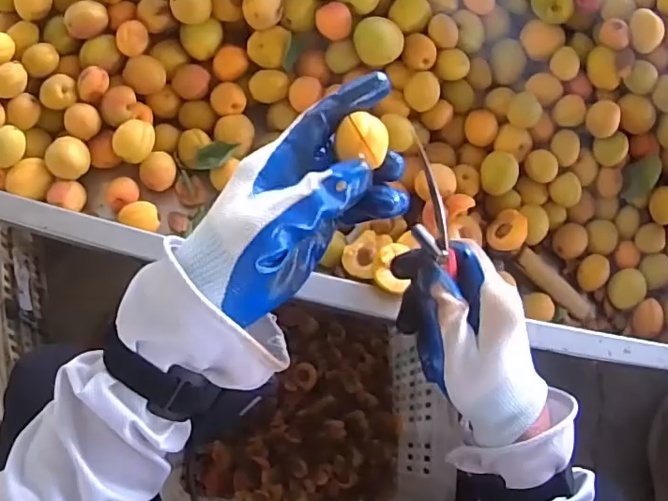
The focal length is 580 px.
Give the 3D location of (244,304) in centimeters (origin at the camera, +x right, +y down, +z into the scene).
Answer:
(-5.0, 3.1, 32.3)

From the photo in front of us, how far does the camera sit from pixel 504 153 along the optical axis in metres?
0.556

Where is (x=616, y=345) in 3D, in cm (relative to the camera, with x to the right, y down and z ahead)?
(28.9, 10.0, 52.6)

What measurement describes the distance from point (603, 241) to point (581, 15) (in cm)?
24.0

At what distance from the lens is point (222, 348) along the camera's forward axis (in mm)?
320

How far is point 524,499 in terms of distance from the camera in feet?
1.162

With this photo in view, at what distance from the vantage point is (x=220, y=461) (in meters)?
0.748

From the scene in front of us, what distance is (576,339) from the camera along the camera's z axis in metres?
0.520

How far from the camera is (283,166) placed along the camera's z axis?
0.325 metres

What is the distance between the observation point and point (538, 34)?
0.562 meters

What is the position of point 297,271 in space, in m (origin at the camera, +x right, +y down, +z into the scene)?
(-0.023, 0.013, 0.359)

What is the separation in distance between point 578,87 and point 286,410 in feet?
1.838

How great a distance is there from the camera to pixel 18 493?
0.999 feet

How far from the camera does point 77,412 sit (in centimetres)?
32.2
